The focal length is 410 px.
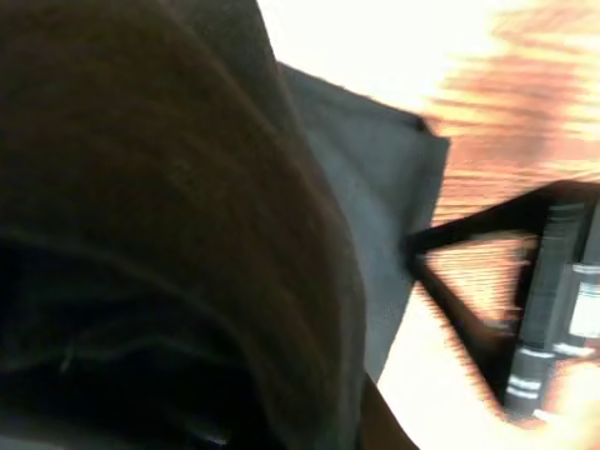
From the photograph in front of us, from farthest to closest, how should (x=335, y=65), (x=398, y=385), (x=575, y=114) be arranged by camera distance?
(x=398, y=385) > (x=575, y=114) > (x=335, y=65)

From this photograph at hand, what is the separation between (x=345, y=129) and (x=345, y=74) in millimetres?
25

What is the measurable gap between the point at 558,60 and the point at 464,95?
0.192 ft

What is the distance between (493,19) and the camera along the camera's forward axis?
194mm

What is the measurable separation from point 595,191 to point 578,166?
0.17 meters

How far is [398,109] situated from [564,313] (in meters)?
0.13

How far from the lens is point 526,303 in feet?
0.34

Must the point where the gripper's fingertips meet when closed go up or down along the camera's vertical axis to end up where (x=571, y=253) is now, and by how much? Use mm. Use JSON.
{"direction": "up", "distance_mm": 27}

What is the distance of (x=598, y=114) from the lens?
0.22 m

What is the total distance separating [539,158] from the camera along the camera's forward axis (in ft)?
0.74

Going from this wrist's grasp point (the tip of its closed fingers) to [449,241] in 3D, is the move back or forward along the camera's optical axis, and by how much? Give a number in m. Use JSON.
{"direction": "forward", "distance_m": 0.054}

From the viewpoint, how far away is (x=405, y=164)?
205 mm

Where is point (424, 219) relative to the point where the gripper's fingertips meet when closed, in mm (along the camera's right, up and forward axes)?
(62, 37, 119)

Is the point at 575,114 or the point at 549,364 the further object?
the point at 575,114

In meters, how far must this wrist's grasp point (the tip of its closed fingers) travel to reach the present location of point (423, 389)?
0.20

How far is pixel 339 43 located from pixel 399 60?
0.101 ft

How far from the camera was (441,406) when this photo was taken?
273mm

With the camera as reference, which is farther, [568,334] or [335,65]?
[335,65]

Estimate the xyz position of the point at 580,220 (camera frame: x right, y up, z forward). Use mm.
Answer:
(69, 1, 95)

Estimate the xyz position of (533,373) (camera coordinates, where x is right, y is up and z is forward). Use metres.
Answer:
(0.061, -0.039, 0.102)

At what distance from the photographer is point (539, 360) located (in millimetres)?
101

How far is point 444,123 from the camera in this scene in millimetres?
206

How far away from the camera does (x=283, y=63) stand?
18.1cm

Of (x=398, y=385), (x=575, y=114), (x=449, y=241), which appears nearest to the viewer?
(x=449, y=241)

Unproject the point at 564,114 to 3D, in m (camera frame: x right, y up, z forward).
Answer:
(0.150, 0.063, 0.219)

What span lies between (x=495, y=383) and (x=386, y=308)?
0.11 metres

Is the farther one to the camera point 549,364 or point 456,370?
point 456,370
